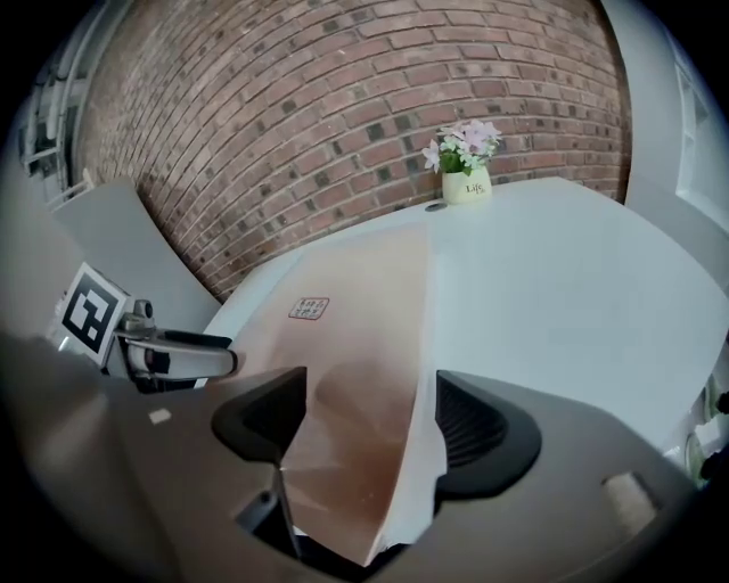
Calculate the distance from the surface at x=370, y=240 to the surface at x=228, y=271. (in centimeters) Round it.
They're about 82 cm apart.
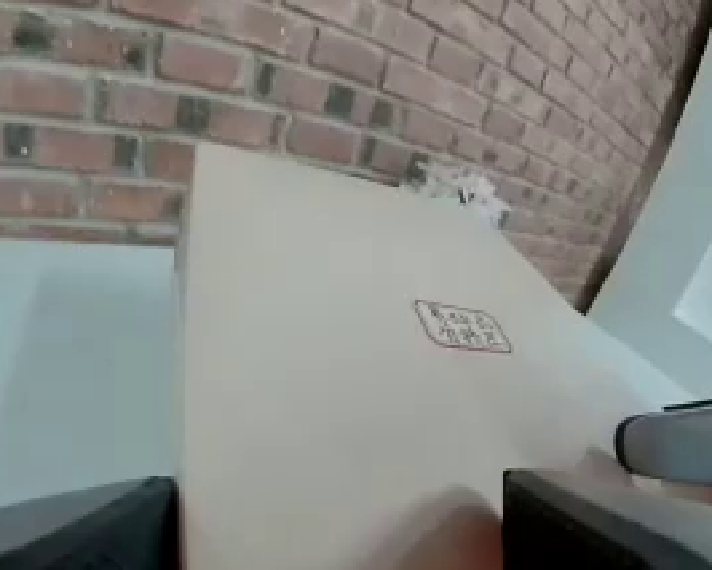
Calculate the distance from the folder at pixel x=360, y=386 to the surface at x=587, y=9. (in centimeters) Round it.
They're about 94 cm apart.
